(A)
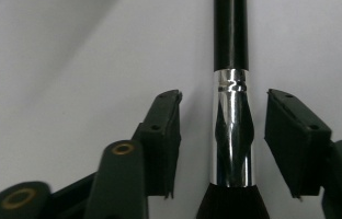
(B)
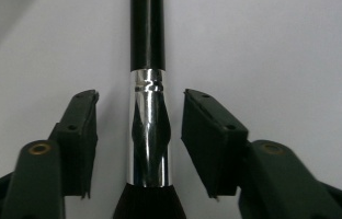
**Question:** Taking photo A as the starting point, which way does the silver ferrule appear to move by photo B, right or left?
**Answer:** left

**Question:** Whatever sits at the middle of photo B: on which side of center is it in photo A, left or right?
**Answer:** right

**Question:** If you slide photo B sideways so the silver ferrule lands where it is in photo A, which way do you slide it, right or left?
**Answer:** right

